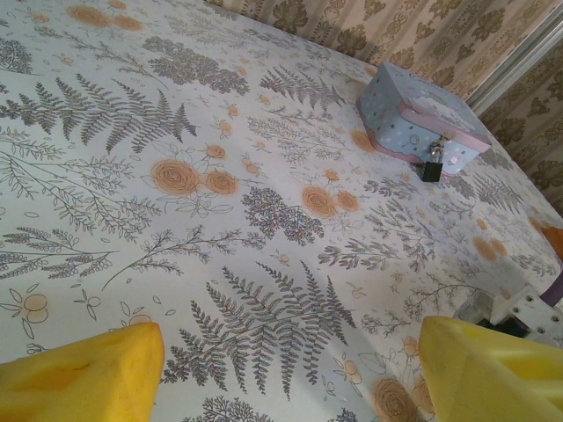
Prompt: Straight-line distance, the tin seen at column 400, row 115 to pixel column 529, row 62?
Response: 57.8 cm

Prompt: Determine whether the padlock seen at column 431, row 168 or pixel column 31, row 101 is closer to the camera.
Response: pixel column 31, row 101

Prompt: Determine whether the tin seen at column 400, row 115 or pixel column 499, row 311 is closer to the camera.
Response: pixel column 499, row 311

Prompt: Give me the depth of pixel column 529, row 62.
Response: 78.7 cm

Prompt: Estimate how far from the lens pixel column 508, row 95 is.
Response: 83.4 cm

